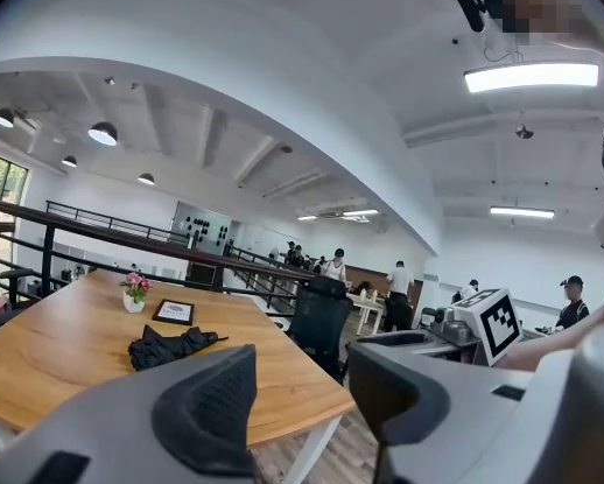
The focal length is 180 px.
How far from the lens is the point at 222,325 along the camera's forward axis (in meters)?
0.654

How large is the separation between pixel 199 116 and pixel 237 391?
4.733 m

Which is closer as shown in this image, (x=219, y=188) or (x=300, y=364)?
(x=300, y=364)

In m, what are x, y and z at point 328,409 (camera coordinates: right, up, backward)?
(0.067, -0.423, -0.329)

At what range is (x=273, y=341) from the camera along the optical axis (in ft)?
2.152

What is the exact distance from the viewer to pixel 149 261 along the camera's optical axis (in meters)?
4.048

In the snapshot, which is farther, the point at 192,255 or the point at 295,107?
the point at 295,107

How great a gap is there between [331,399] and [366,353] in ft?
1.592

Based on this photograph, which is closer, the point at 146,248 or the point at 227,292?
the point at 146,248

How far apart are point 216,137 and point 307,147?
366.6 centimetres

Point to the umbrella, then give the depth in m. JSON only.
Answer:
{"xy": [168, 346], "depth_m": 0.330}

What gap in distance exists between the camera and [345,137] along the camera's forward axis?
1.775 metres

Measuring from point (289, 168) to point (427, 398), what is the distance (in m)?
4.935

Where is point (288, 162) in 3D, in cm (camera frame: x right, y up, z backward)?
(-33.9, 202.1, -432.4)

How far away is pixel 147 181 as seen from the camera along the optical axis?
414.7 centimetres

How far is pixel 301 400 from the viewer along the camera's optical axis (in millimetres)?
349

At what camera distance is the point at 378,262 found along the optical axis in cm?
508.3

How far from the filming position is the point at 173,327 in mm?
506
